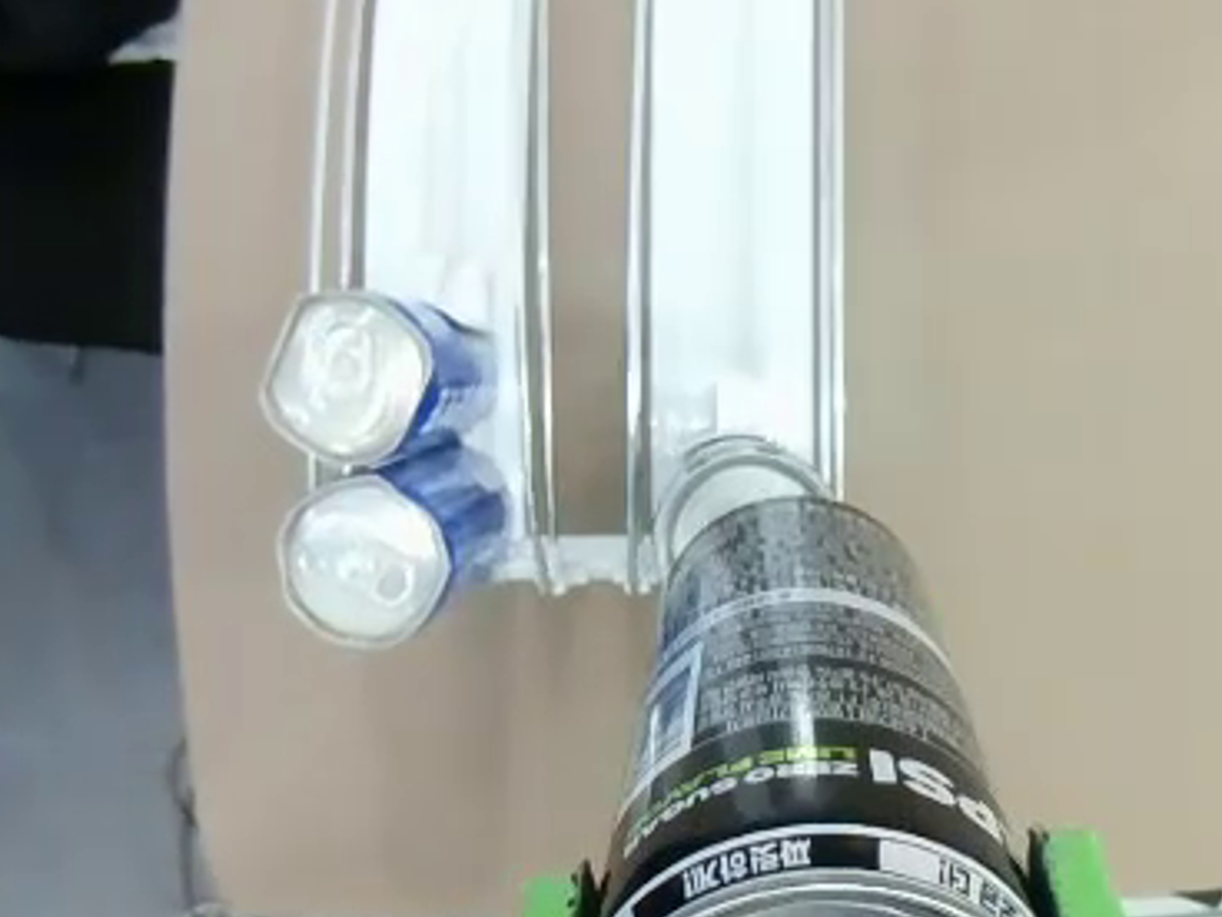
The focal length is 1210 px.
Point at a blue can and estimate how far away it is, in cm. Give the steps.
Position in the image: (383, 559)
Edges: (361, 475), (431, 615)
Apparent size = √((431 - 361)² + (615 - 475)²) = 157 px
Physical size ≈ 4.6 cm
Depth = focal length · physical size / apparent size = 1210 · 4.6 / 157 = 35.5 cm
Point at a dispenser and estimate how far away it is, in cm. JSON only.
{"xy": [732, 191], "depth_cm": 47.0}
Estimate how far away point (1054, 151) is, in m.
0.481
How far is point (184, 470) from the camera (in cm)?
47.4
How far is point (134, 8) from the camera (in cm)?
80.9
